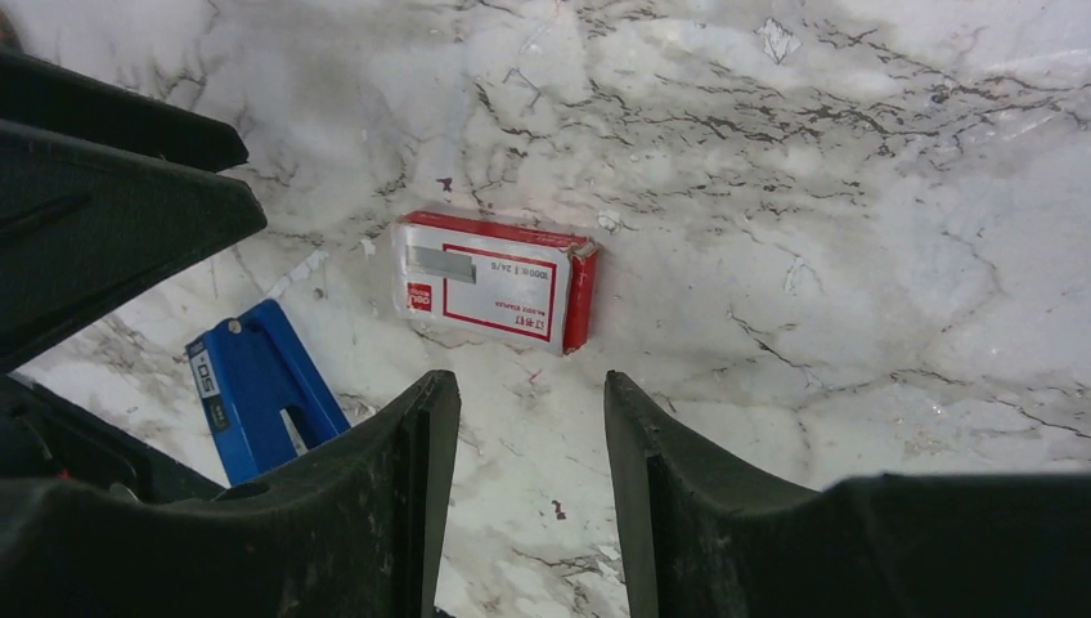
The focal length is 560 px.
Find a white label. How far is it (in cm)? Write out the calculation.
Pixel: (202, 361)
Edge pixels: (198, 354), (210, 395)
Span in the image = √((210 - 198)² + (395 - 354)²) = 43 px
Physical span ≈ 1.8 cm
Distance from the camera = focal length × physical span / span in the image = 560 × 1.8 / 43 = 23.4 cm
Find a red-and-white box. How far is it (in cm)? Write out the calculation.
Pixel: (494, 277)
Edge pixels: (395, 258), (591, 298)
Span in the image = √((591 - 395)² + (298 - 258)²) = 200 px
Physical span ≈ 7.1 cm
Distance from the camera = focal length × physical span / span in the image = 560 × 7.1 / 200 = 19.9 cm
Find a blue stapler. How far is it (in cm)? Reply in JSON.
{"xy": [274, 415], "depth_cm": 23.9}
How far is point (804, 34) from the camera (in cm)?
14.6
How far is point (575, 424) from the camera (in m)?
0.21
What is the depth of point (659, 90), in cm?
16.4
